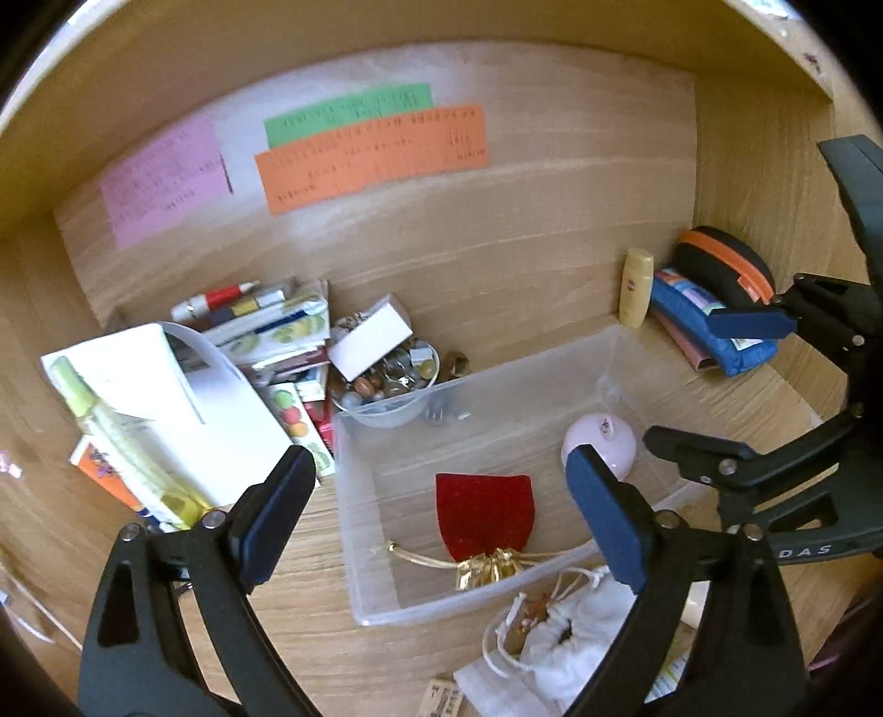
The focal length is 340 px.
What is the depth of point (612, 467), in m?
0.219
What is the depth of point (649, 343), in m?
0.367
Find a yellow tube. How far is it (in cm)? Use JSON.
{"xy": [634, 287], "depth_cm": 36.0}
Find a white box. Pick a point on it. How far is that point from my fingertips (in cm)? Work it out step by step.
Where the fingertips would meet: pixel (440, 444), depth ≈ 13.1 cm
White box: pixel (370, 336), depth ≈ 27.8 cm
Ahead = object depth − fingertip depth = 27.8 − 13.1 = 14.7 cm
Right of the fingertips ≈ -5.9 cm
Down from the fingertips ≈ -5.1 cm
Straight-line distance = √(ahead² + right² + down²) = √(14.7² + (-5.9)² + (-5.1)²) = 16.6 cm
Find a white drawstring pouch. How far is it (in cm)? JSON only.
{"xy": [558, 633], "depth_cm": 11.8}
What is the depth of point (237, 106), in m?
0.189
